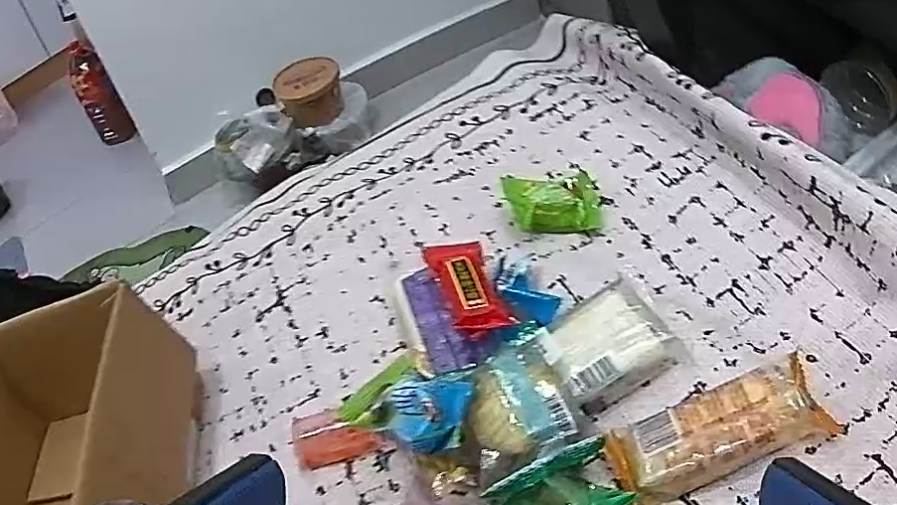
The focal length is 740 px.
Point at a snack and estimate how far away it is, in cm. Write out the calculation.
Position in the image: (677, 450)
Opposite edges: (617, 480), (811, 395)
Size in pixels = √((811 − 617)² + (480 − 395)²) = 212 px
Real size ≈ 9.6 cm
Distance from the camera = focal length × real size ÷ size in pixels = 740 × 9.6 ÷ 212 = 33.5 cm
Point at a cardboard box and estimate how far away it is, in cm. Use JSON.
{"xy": [71, 406], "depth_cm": 44.5}
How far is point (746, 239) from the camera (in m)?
0.414
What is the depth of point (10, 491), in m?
0.394
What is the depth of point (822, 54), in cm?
47.3
